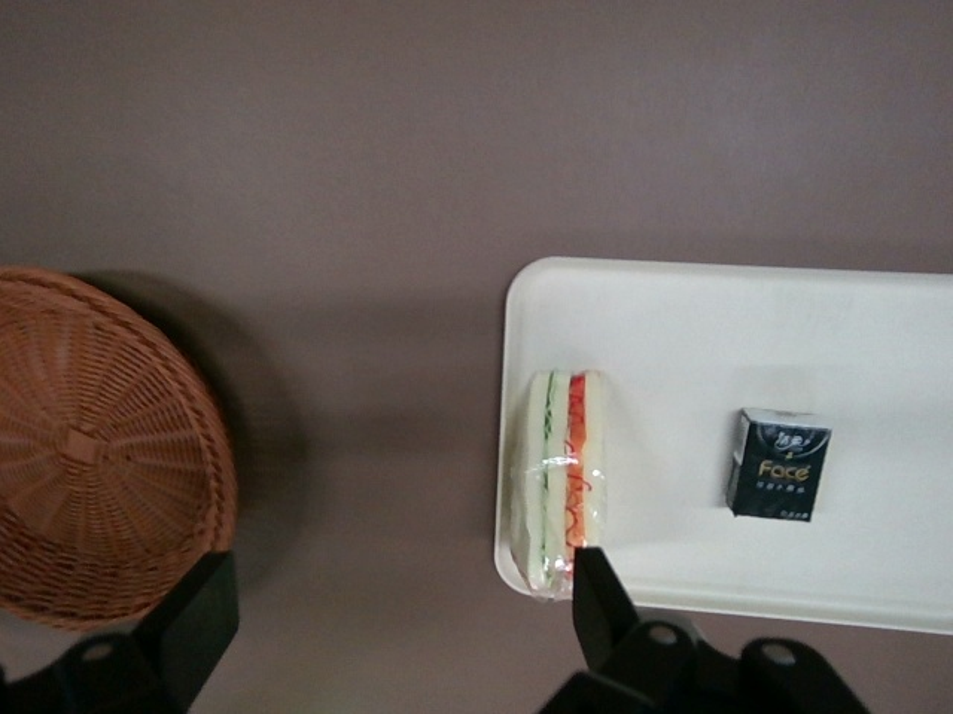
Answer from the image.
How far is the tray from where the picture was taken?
The distance between the camera and the tray comes out to 39.0 cm.

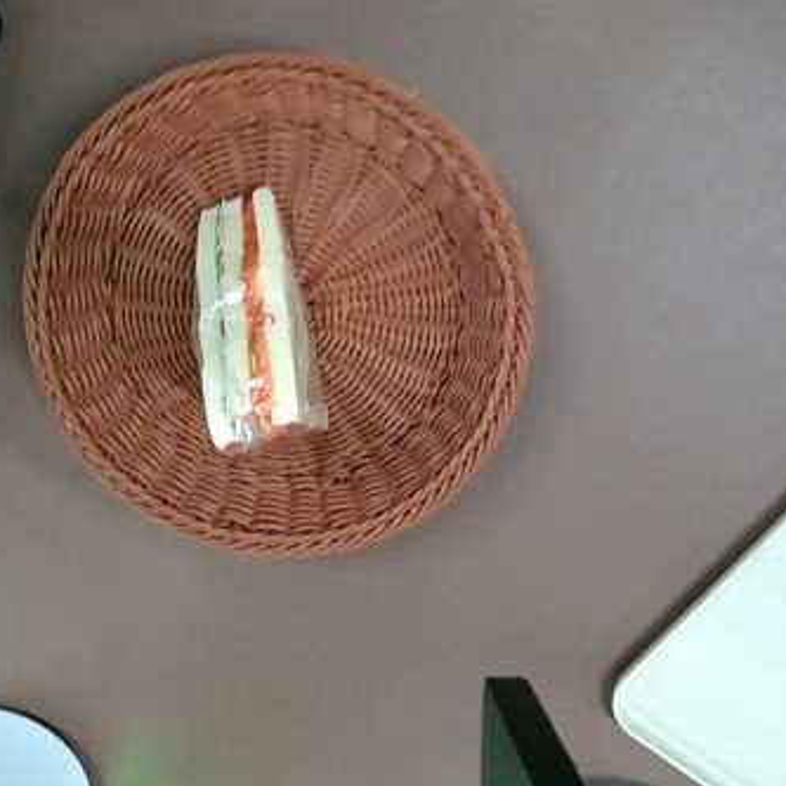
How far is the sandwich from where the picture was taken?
The distance between the camera and the sandwich comes out to 48.8 cm.

